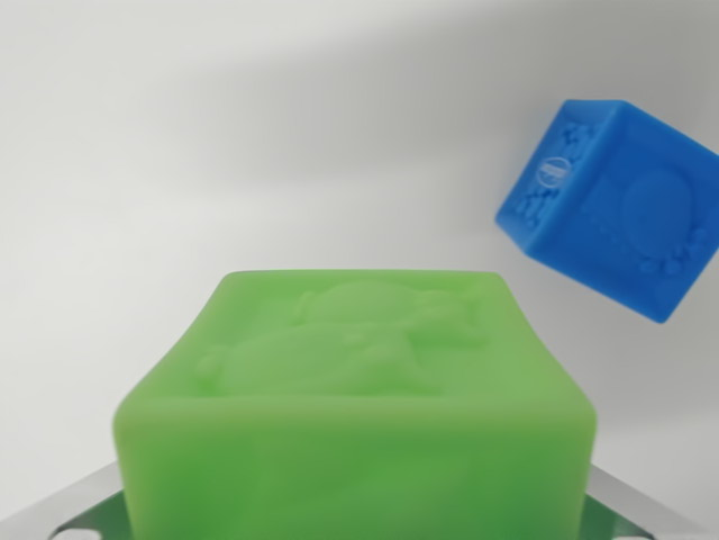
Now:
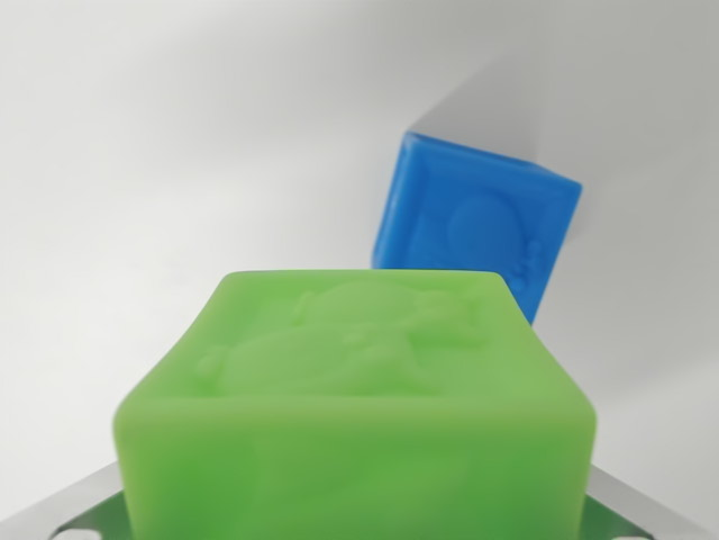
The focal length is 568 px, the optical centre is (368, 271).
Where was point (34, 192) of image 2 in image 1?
[178, 71]
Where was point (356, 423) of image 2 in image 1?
moved
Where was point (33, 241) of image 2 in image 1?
[162, 121]
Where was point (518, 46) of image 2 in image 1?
[698, 43]
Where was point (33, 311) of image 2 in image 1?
[140, 193]
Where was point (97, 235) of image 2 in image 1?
[230, 131]
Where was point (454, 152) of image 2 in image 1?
[654, 121]
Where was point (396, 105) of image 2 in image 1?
[566, 70]
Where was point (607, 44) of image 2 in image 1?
out of view
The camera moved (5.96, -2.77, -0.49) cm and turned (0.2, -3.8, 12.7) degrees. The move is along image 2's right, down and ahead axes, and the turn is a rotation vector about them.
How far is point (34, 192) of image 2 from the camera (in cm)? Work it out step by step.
Same point in image 1: (178, 71)
Lens distortion: small
Without the rotation = (178, 71) rotated by (-0.2, 3.8, -12.7) degrees = (181, 119)
Disparity in x = 181 - 34 = 147 px
Pixels from centre = 181 - 368 = -187 px
Depth = (focal length × move right - pixels from centre × move ahead) / disparity = (568 × 5.96 - (-187) × (-0.49)) / 147 = (3385.28 - 91.63) / 147 = 3293.65 / 147 = 22.4 cm
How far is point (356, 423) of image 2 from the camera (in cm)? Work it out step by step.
Same point in image 1: it moved, so can't triangulate
Estimated depth ≈ 6.8 cm
